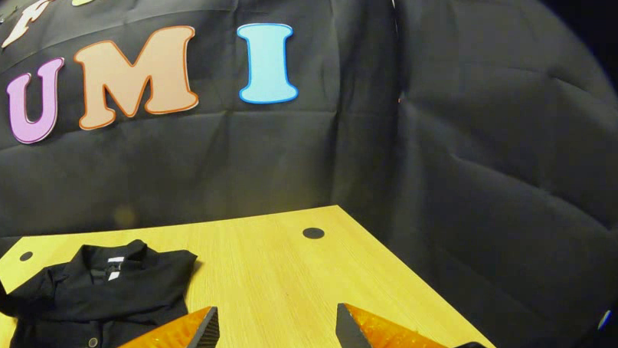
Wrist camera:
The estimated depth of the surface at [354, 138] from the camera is 79.1 cm.
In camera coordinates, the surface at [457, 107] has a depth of 68.6 cm.
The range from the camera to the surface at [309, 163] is 73.9 cm.
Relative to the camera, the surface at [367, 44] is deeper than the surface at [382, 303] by 40.4 cm.
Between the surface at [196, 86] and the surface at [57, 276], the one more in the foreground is the surface at [57, 276].
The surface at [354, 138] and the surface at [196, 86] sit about 49.3 cm from each other.
